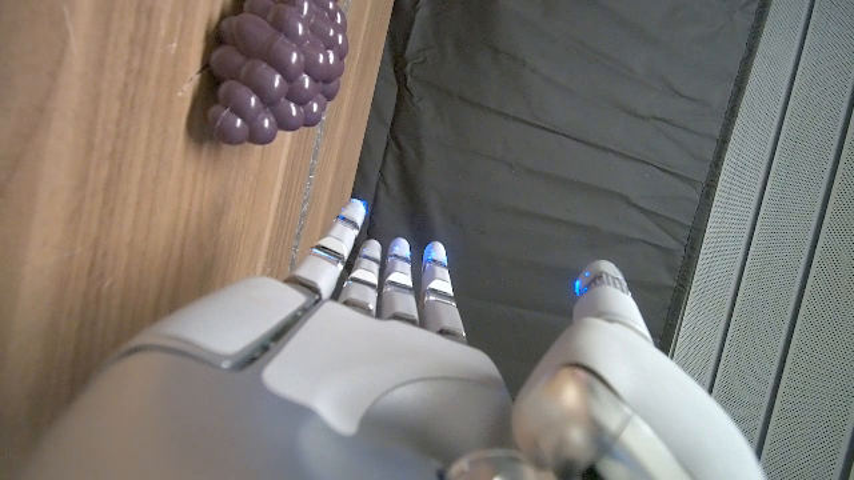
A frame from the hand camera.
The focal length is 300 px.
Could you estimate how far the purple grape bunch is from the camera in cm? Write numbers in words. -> Sixteen centimetres.
